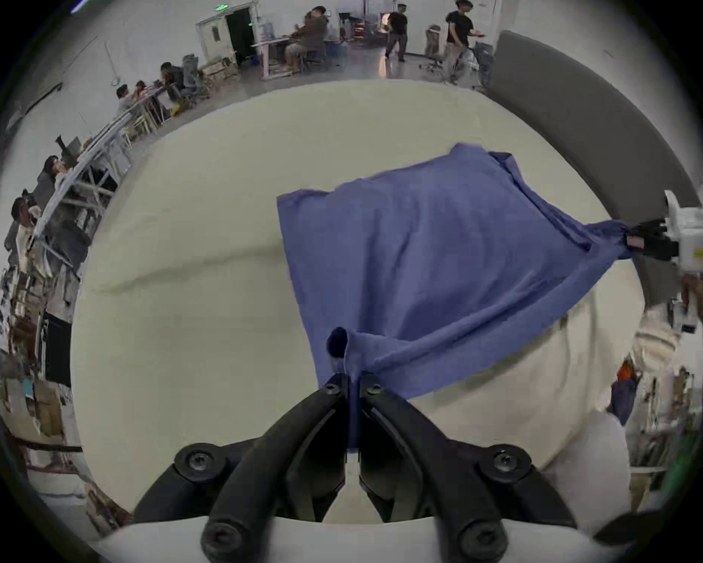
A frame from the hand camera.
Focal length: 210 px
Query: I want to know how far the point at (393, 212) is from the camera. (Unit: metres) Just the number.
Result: 0.32
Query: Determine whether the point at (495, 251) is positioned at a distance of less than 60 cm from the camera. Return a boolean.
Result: true
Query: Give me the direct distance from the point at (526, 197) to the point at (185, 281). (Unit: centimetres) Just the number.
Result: 69
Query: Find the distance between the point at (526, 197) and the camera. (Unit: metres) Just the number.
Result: 0.34
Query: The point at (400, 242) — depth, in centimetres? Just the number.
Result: 30
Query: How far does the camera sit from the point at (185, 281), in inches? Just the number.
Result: 11
